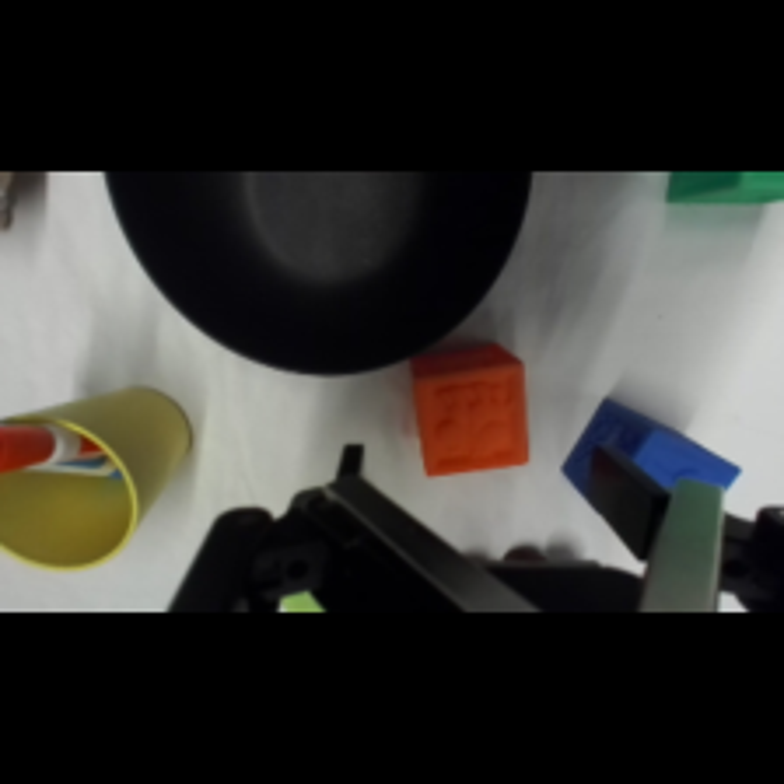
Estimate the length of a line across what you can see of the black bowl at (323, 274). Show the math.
Actual span: about 15.2 cm
Edge pixels: (152, 273), (498, 273)
Span in the image = 498 - 152 = 346 px
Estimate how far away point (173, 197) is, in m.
0.203
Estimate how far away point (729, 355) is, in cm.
26.1
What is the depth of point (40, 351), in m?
0.256
